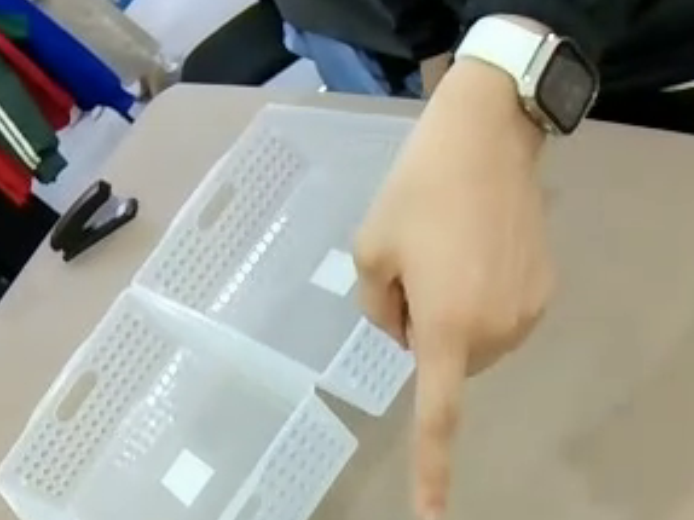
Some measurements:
> hey which is further back, the surface at <576, 64> or the surface at <44, 245>
The surface at <44, 245>.
> The surface at <571, 180> and the surface at <576, 64>: distance in m? Roughly is fine.
0.26 m.
> So which is further, the surface at <363, 506> or the surface at <37, 334>?
The surface at <37, 334>.
> 1 m: is the surface at <608, 141> farther than that from the camera?
No.
